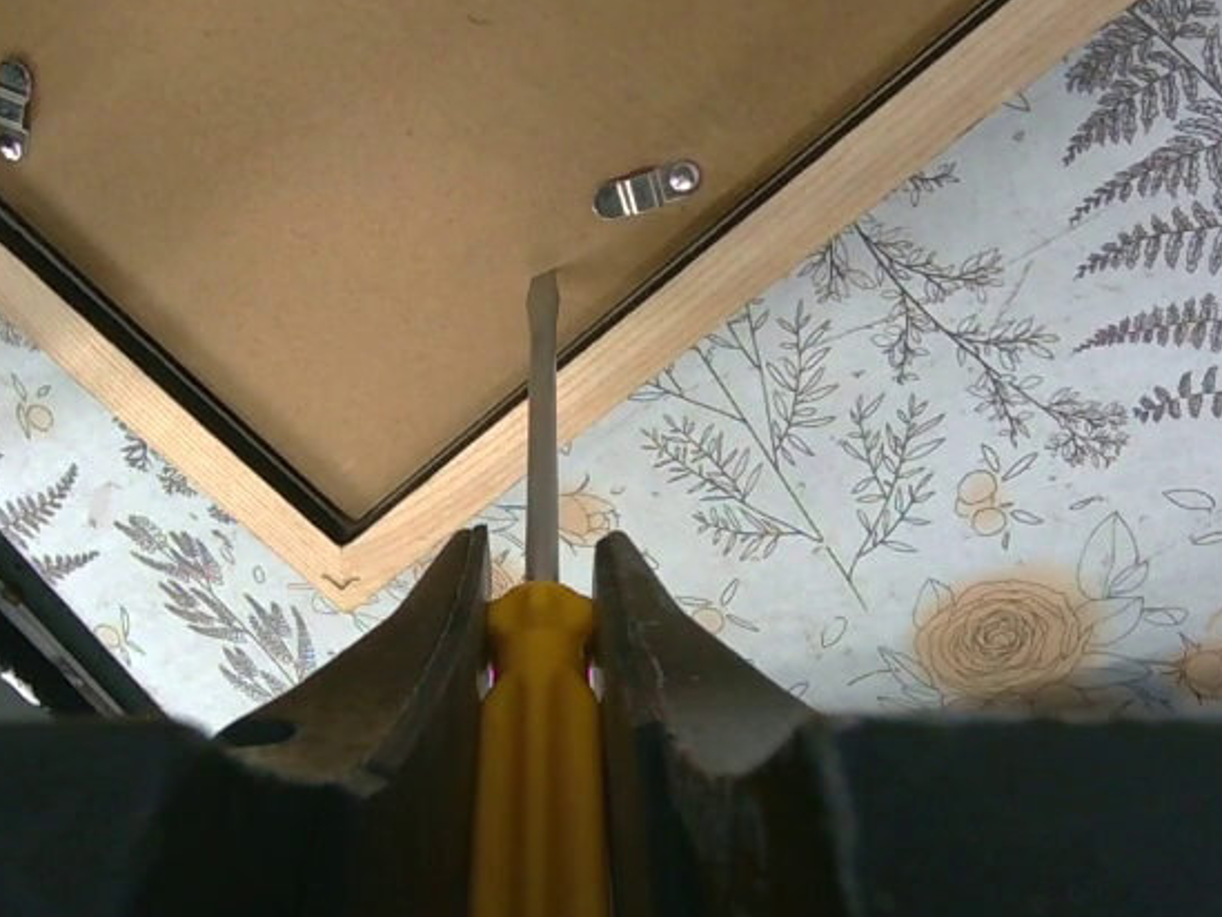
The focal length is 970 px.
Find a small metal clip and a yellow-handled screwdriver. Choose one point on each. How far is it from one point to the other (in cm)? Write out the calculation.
Small metal clip: at (626, 196), depth ≈ 20.2 cm
Yellow-handled screwdriver: at (541, 860), depth ≈ 9.7 cm
Difference in the image plane ≈ 9.4 cm
Depth difference = 20.2 − 9.7 = 10.5 cm
Straight-line distance = √(difference in the image plane² + depth difference²) = √(9.4² + 10.5²) = 14.1 cm
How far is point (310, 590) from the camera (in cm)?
27.2
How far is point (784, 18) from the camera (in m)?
0.18
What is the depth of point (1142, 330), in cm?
21.2
